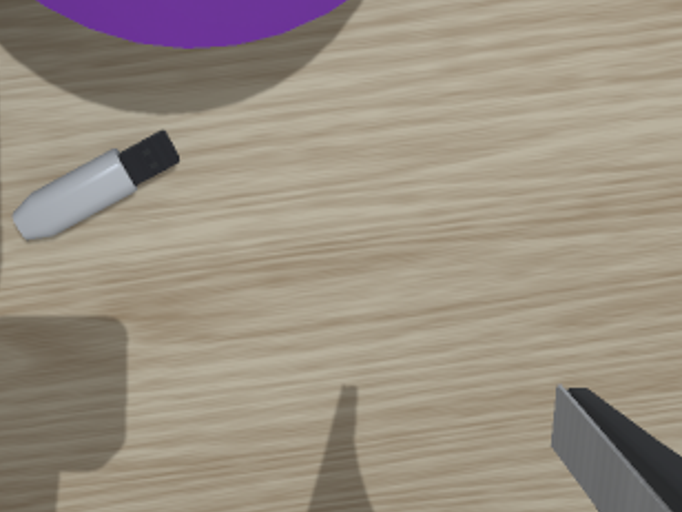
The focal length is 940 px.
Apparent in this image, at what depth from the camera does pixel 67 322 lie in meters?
0.228

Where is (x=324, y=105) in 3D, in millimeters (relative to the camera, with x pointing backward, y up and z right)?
(-224, 36, -4)

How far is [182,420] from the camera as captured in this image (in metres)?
0.241

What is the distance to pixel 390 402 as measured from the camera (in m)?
0.251

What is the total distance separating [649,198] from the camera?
247 millimetres

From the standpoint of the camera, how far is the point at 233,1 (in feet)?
0.545

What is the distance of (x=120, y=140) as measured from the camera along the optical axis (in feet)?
0.711

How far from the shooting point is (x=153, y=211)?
8.79 inches

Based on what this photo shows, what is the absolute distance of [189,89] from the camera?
21.6 centimetres
